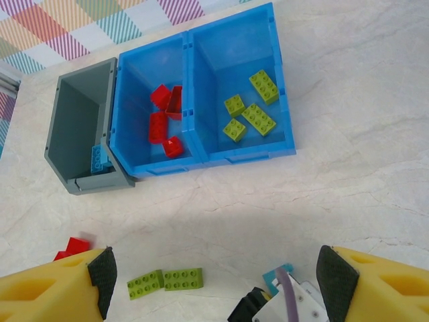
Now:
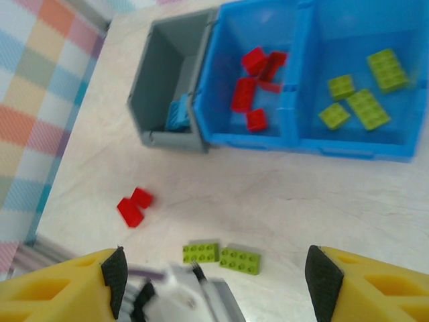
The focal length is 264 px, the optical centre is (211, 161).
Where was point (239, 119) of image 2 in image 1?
[158, 150]
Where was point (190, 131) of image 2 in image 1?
[114, 170]
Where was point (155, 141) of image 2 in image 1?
[81, 187]
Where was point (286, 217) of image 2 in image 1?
[216, 226]
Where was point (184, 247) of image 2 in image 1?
[129, 283]
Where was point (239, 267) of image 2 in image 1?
[183, 286]
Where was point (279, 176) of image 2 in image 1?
[202, 192]
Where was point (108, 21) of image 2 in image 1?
[17, 83]
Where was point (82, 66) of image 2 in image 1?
out of view
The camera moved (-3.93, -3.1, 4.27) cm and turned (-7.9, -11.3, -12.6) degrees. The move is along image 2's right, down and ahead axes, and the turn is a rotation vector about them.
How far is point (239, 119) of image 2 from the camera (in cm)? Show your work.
Same point in image 1: (158, 150)
Lens distortion: small
With the camera's turn undone = (158, 150) rotated by (7.9, 11.3, 12.6) degrees = (218, 108)
Disparity in x = 218 - 239 = -21 px
Pixels from centre = 218 - 211 = 7 px
Depth = (focal length * move right - pixels from centre * move ahead) / disparity = (264 * (-3.93) - 7 * 4.27) / (-21) = (-1037.52 - 29.89) / (-21) = -1067.41 / (-21) = 50.8 cm
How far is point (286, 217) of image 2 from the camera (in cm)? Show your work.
Same point in image 1: (216, 226)
Lens distortion: small
With the camera's turn undone = (216, 226) rotated by (7.9, 11.3, 12.6) degrees = (257, 195)
Disparity in x = 257 - 286 = -29 px
Pixels from centre = 257 - 211 = 46 px
Depth = (focal length * move right - pixels from centre * move ahead) / disparity = (264 * (-3.93) - 46 * 4.27) / (-29) = (-1037.52 - 196.42) / (-29) = -1233.94 / (-29) = 42.5 cm
